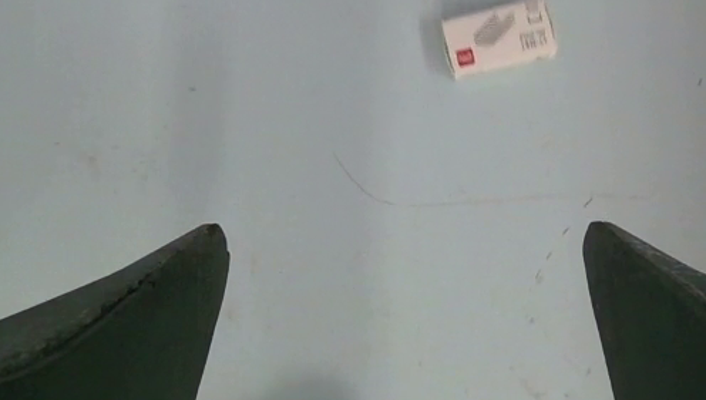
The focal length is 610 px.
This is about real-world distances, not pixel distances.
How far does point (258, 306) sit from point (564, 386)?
17.1 centimetres

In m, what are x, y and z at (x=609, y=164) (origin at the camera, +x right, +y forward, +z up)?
(0.135, 0.308, 0.019)

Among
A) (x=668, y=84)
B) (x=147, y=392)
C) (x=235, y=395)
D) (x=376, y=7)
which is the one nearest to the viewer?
(x=147, y=392)

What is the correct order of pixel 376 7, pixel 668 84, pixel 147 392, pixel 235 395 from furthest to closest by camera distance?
pixel 235 395, pixel 376 7, pixel 668 84, pixel 147 392

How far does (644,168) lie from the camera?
305 millimetres

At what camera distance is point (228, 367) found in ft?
1.171

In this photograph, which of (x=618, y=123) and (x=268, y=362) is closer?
(x=618, y=123)

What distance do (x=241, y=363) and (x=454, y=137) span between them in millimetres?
173

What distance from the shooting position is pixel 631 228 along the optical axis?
0.307m

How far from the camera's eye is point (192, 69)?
358mm

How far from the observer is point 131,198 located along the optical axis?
1.205 feet

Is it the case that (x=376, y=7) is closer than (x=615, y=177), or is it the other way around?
(x=615, y=177)

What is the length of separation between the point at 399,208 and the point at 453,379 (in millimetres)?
96

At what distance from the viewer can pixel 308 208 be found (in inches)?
13.57

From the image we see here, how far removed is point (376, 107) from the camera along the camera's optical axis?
1.098ft

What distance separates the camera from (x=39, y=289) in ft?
1.252

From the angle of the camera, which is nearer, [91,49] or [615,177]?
[615,177]

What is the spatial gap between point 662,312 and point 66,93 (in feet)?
1.190

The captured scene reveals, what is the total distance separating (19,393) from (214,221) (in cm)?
28.3

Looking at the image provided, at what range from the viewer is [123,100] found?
367 millimetres

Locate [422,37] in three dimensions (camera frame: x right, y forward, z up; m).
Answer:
(0.038, 0.328, 0.089)

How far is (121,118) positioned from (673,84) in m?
0.308

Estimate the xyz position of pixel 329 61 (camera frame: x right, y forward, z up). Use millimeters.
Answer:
(-12, 340, 77)
